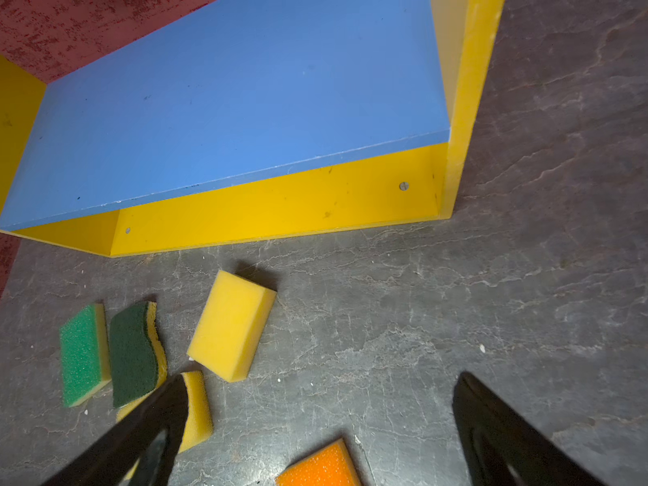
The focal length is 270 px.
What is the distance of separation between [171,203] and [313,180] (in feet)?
0.770

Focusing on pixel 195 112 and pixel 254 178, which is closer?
pixel 254 178

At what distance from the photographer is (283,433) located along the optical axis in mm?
283

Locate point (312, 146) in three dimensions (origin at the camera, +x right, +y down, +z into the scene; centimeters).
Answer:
(-0.8, -6.2, 18.6)

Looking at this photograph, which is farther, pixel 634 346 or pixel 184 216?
pixel 184 216

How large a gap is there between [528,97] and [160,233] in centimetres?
49.1

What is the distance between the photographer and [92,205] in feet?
0.835

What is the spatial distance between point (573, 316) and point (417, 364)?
0.433 ft

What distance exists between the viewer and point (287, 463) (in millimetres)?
275

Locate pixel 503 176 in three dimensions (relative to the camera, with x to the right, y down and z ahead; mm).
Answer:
(179, -62, 278)

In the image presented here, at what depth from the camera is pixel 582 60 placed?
281 millimetres

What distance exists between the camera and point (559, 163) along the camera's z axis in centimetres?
26.5

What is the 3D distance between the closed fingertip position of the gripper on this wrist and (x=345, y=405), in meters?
0.203

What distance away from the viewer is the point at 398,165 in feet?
1.000

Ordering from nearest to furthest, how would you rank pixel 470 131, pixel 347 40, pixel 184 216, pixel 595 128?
pixel 470 131, pixel 347 40, pixel 595 128, pixel 184 216

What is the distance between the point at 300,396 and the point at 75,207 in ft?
0.950

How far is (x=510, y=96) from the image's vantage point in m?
0.296

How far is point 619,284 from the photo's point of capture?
0.229 m

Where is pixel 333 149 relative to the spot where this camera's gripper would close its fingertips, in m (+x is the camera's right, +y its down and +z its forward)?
(0.009, -0.107, 0.084)

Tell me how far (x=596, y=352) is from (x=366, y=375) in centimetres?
18.4

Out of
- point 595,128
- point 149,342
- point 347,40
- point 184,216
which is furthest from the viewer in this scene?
point 184,216

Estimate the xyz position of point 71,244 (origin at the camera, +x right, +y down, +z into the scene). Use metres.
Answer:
(-0.362, 0.001, 0.379)

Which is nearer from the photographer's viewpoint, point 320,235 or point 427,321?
point 427,321

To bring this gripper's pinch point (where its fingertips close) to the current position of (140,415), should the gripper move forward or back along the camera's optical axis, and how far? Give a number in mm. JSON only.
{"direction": "back", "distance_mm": 22}

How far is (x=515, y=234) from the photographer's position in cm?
26.2

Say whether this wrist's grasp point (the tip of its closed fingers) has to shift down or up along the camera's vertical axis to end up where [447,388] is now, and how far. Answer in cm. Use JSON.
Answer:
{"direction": "down", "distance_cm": 7.2}

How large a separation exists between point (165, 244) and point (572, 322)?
0.471 metres
